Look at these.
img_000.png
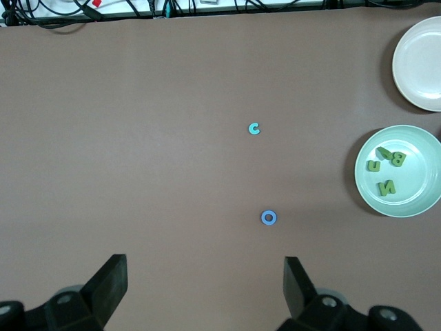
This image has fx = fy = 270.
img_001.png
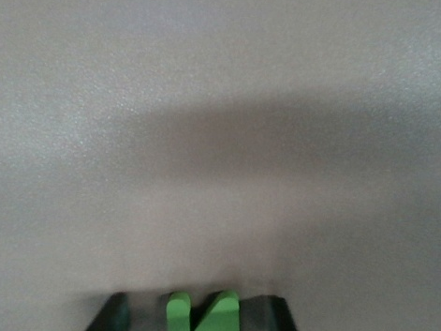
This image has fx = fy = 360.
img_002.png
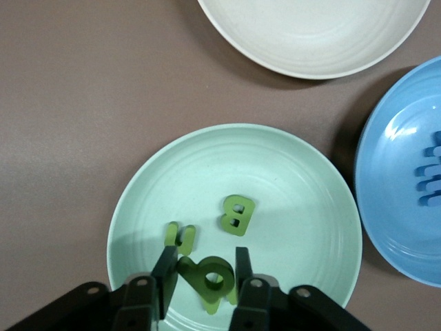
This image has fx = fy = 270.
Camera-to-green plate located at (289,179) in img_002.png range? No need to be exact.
Looks like 222 mm.
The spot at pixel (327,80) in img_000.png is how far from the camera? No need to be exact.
593 mm, roughly.
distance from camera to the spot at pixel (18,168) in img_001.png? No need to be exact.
The camera is 143 mm from the spot at pixel (18,168) in img_001.png.
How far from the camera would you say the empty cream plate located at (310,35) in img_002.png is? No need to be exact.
I'd say 221 mm.
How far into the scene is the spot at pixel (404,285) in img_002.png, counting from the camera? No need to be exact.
The spot at pixel (404,285) in img_002.png sits about 253 mm away.
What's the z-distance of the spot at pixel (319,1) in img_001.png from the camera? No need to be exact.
Close to 139 mm.
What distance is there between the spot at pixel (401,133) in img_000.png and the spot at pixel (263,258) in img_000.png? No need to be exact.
I get 411 mm.
